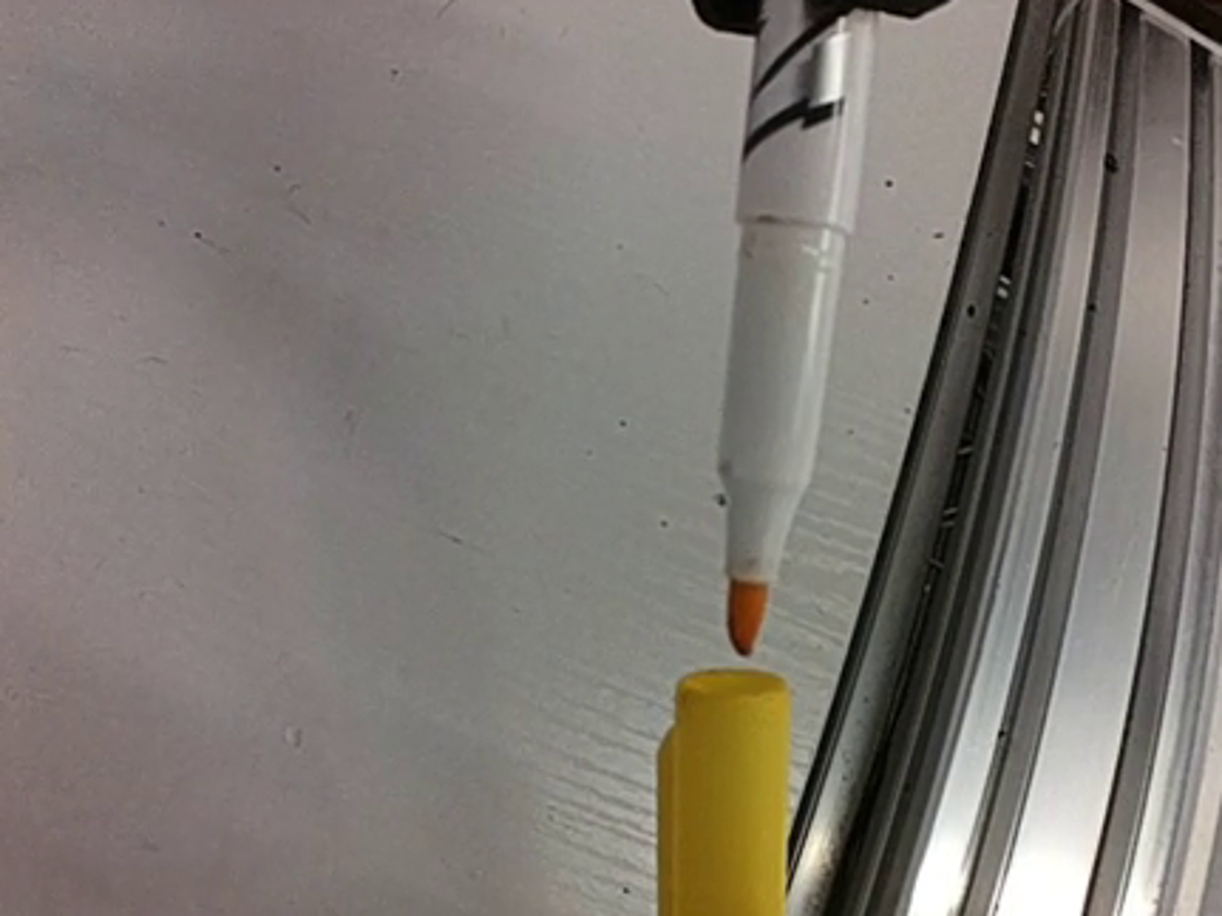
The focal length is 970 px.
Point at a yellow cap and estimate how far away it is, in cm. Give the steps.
Position in the image: (721, 769)
Endpoints: (659, 870), (787, 873)
Size in the image = √((787 − 659)² + (873 − 870)²) = 128 px
True size ≈ 1.2 cm
Depth = focal length × true size / size in the image = 970 × 1.2 / 128 = 9.1 cm
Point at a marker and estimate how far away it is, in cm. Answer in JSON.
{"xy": [809, 66], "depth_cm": 7.1}
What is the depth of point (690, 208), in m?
0.220
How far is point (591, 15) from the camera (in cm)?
23.4
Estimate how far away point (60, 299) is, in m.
0.172
